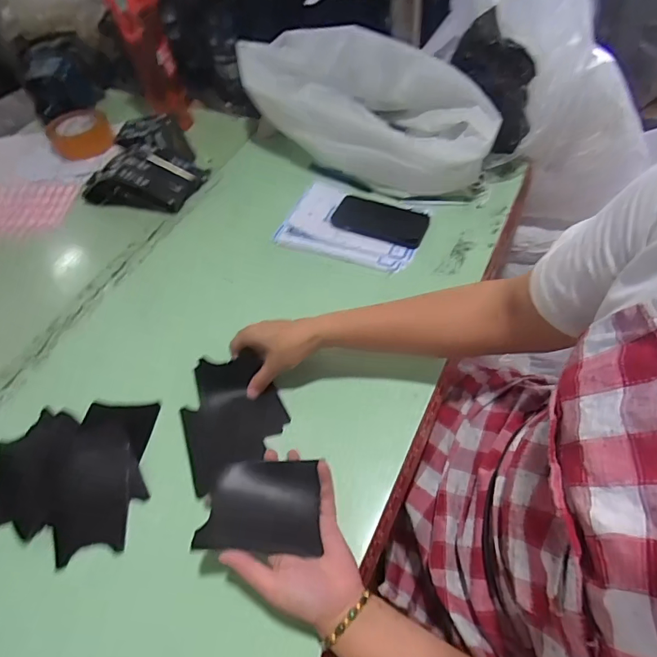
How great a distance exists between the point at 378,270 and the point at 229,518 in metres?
0.40

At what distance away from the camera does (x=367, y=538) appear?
0.46 m

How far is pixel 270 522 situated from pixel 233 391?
0.591 feet

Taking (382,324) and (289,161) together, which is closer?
(382,324)

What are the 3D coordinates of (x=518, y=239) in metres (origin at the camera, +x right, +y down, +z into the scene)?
(0.375, -0.176, 0.886)

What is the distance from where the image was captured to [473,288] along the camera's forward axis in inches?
18.64

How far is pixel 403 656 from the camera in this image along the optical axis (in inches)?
14.00

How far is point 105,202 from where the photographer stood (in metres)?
0.80

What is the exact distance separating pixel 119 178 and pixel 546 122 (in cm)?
69.4

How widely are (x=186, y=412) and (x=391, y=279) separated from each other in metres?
0.34

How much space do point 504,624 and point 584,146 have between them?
70.6cm

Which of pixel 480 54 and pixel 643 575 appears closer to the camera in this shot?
pixel 643 575

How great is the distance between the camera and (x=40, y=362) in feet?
2.05

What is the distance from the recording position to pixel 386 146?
0.68 m

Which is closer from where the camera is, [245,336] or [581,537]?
[581,537]

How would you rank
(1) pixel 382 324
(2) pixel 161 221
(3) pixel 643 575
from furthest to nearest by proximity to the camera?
(2) pixel 161 221, (1) pixel 382 324, (3) pixel 643 575

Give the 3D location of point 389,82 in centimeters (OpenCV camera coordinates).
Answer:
(9.5, -38.6, 71.0)

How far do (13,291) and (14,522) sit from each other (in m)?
0.39

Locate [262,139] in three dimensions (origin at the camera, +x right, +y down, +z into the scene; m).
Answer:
(-0.126, -0.363, 0.871)

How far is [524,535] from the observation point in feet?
1.12

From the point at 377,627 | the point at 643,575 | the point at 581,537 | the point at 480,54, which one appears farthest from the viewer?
the point at 480,54

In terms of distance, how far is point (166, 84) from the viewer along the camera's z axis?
85.6 centimetres

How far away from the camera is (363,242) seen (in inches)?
27.18
